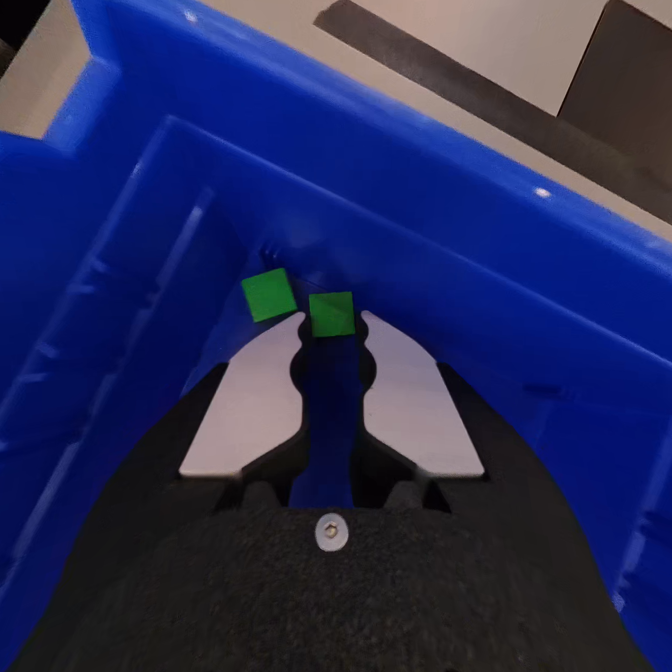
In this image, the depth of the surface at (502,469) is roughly 6.3 cm.
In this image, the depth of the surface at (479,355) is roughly 14.2 cm.
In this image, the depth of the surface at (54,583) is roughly 10.9 cm.
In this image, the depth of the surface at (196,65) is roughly 5.5 cm.
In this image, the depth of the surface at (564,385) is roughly 12.8 cm.
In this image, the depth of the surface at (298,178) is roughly 7.5 cm.
